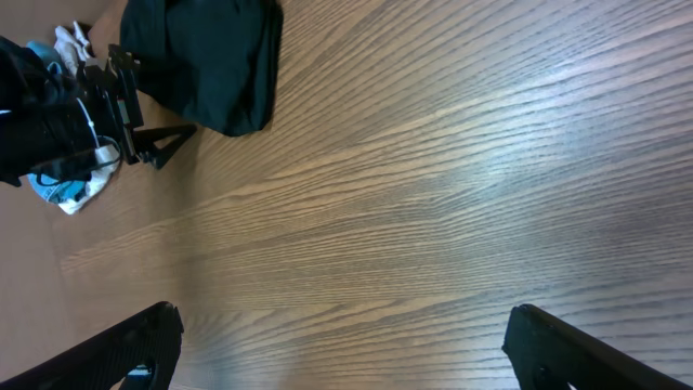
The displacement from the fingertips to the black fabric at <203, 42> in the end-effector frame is 172 mm to the left, 62 mm up and 385 mm forward.
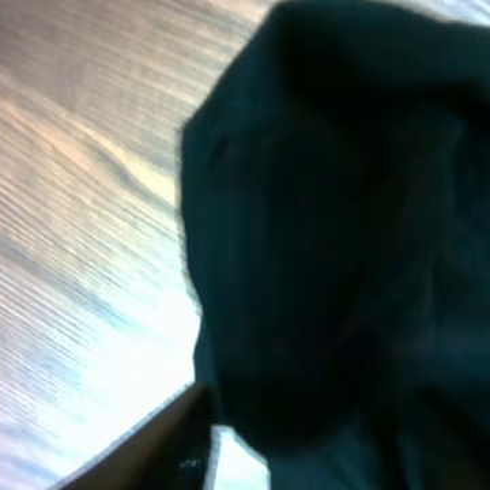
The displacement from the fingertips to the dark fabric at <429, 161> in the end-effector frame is 49 mm to the right, 25 mm up and 111 mm forward.
